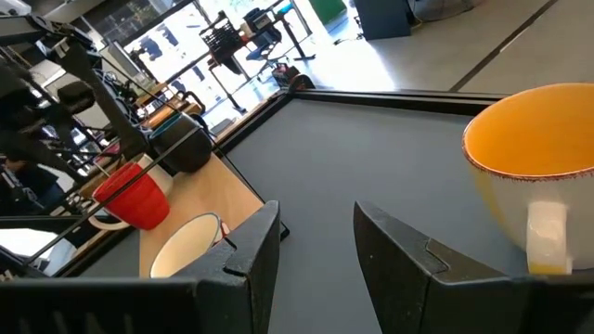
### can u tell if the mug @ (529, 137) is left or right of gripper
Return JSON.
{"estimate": "right"}

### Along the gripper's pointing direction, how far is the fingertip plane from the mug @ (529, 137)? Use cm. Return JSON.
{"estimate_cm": 11.6}

